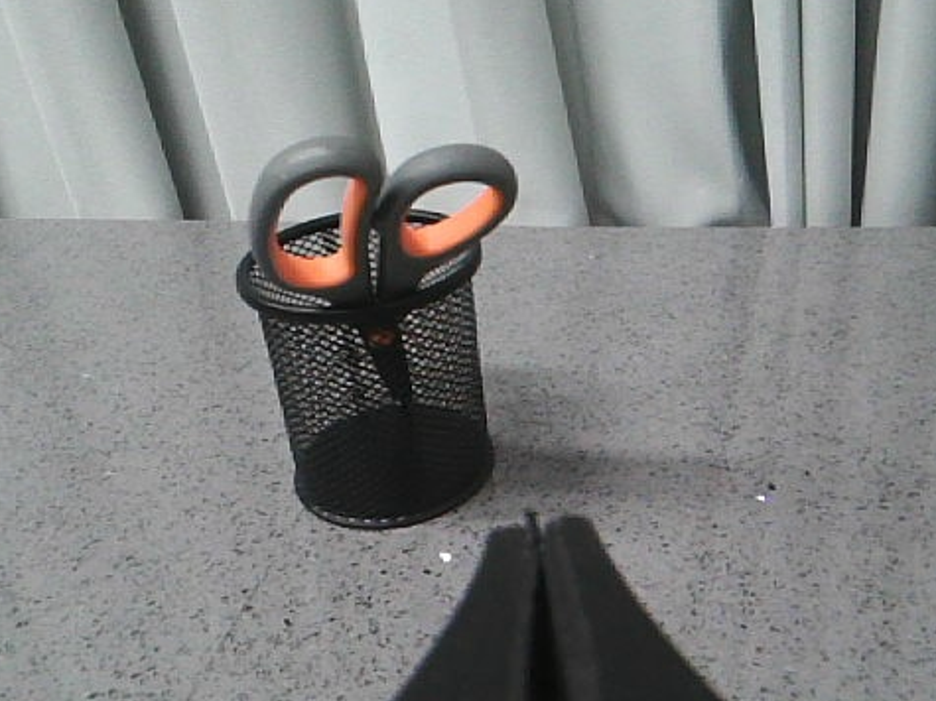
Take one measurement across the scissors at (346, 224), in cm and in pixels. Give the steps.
Real span ≈ 6.3 cm
Endpoints: (259, 179), (432, 269)
Span in the image = √((432 − 259)² + (269 − 179)²) = 195 px
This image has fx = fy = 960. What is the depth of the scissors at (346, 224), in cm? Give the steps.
Distance = focal length × real span / span in the image = 960 × 6.3 / 195 = 31.0 cm
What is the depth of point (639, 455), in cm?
40.0
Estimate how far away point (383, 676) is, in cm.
30.6
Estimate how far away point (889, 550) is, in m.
0.34
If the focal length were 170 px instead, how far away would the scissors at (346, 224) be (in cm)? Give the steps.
Distance = focal length × real span / span in the image = 170 × 6.3 / 195 = 5.5 cm
